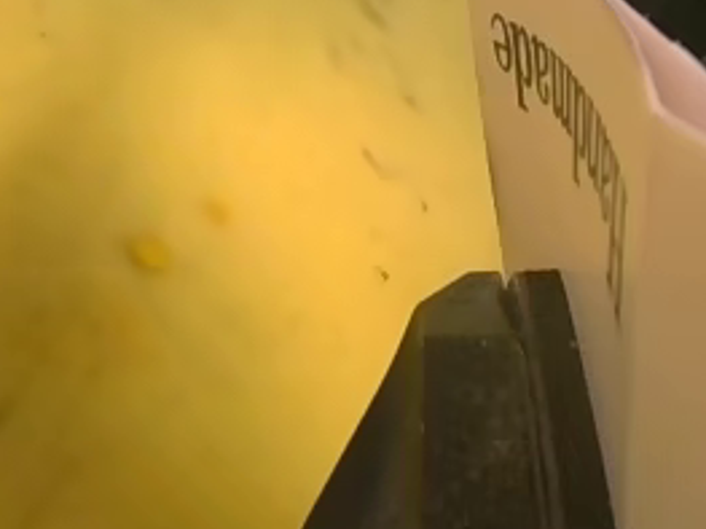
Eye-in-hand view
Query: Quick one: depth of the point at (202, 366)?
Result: In camera coordinates, the point at (202, 366) has a depth of 6.2 inches.
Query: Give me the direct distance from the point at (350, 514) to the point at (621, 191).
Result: The point at (350, 514) and the point at (621, 191) are 1.0 inches apart.
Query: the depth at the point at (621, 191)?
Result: The point at (621, 191) is at a depth of 2.5 inches.
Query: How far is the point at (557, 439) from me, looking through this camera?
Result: The point at (557, 439) is at a depth of 2.6 inches.
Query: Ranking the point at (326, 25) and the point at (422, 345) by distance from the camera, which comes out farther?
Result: Of the point at (326, 25) and the point at (422, 345), the camera is farther from the point at (326, 25).
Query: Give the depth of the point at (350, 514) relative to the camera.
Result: The point at (350, 514) appears at a camera distance of 2.6 inches.
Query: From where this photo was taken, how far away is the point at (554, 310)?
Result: The photo places the point at (554, 310) at a depth of 3.0 inches.
